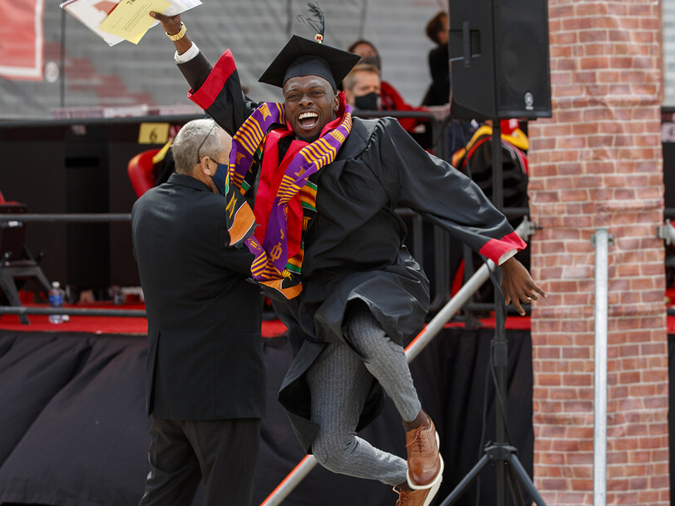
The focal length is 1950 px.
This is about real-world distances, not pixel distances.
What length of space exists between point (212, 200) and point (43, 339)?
4.08 meters

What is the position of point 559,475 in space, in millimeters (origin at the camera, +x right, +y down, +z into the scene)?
(982, 982, 8635)

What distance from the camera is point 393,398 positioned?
624cm

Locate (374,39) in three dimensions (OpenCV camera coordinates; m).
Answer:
(0.41, -2.36, 21.52)

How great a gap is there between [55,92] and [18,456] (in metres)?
10.6

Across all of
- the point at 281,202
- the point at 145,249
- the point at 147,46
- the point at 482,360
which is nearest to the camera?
the point at 281,202

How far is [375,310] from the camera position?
5.84 m

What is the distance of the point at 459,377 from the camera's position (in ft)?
33.1

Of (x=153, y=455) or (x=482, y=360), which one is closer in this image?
(x=153, y=455)

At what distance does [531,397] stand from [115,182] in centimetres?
601

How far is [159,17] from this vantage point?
596cm

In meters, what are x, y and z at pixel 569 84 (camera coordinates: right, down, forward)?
(1.01, -0.73, 8.49)

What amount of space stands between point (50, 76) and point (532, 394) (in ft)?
36.7

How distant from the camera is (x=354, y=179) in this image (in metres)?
6.02

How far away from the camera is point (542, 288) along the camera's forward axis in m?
8.75

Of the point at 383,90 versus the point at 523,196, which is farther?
the point at 383,90

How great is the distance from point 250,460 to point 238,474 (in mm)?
146

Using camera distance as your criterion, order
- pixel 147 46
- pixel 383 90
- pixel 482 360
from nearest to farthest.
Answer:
pixel 482 360, pixel 383 90, pixel 147 46

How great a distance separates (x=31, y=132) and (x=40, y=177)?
5.33 ft

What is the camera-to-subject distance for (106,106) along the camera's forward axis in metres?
19.8

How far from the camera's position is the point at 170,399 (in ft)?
22.8

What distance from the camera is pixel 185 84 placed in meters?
21.0
